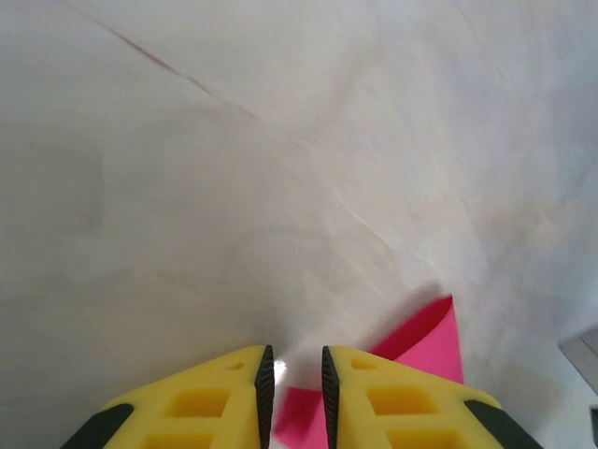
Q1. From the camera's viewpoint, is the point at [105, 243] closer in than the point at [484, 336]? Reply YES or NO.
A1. YES

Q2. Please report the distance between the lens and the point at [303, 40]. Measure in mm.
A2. 92 mm

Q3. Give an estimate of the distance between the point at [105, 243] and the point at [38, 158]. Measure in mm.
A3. 18 mm

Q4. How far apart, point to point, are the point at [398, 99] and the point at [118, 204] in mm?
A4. 87 mm

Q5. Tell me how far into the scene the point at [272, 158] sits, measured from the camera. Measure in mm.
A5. 90 mm

